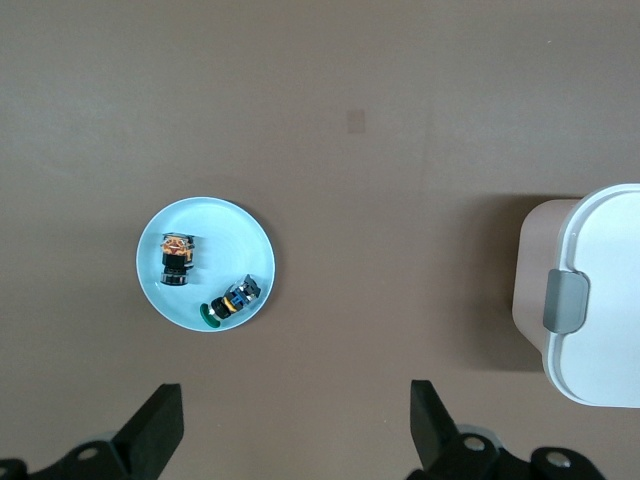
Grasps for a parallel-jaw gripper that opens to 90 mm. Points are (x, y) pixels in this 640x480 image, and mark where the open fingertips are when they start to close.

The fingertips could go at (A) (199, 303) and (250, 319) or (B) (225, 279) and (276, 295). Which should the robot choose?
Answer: B

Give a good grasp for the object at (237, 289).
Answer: [[223, 283], [255, 321]]

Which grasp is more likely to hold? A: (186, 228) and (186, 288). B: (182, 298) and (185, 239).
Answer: A

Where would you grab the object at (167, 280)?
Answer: [[159, 257], [201, 258]]

